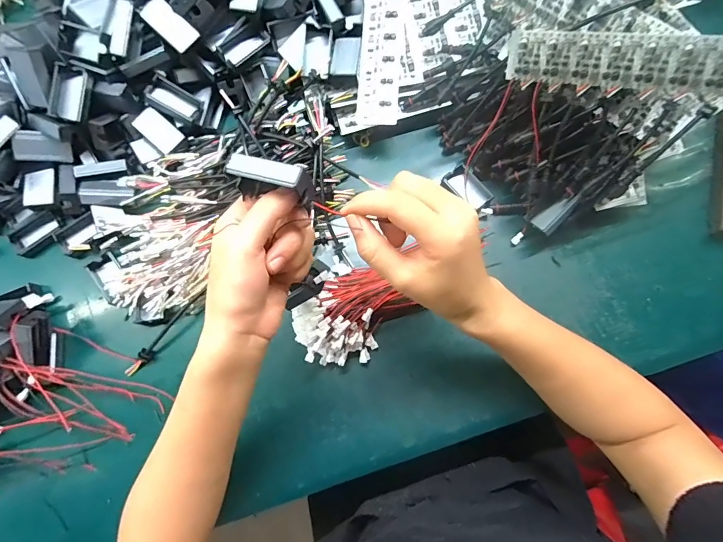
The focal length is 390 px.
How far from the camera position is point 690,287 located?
1.362 ft

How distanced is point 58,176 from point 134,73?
0.138 meters

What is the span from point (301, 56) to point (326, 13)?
5.1 cm

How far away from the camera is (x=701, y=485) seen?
0.861 ft

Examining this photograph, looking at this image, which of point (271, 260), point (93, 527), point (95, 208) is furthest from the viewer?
point (95, 208)

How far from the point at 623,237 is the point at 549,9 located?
0.241 metres

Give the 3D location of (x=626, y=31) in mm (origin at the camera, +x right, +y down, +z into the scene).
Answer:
(215, -195, 320)

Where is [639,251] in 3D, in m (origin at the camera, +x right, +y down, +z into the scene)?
(0.300, -0.021, 0.427)

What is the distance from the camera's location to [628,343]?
391 mm

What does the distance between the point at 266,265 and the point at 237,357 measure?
0.223 feet

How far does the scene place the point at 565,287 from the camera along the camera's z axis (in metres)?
0.414

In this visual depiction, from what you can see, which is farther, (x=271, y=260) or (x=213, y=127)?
(x=213, y=127)

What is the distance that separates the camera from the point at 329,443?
380 millimetres

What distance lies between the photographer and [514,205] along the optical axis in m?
0.418

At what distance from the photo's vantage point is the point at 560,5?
0.346 meters

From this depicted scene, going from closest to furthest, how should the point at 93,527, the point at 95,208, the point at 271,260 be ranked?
the point at 271,260, the point at 93,527, the point at 95,208

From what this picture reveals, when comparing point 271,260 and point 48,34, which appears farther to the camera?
point 48,34

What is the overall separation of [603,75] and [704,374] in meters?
0.733

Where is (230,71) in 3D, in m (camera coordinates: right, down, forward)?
(-0.140, -0.213, 0.421)

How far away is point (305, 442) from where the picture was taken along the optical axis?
38.1 cm

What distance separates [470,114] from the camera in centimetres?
42.2

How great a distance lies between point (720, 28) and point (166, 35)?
63.5 cm

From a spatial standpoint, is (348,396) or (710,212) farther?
(710,212)
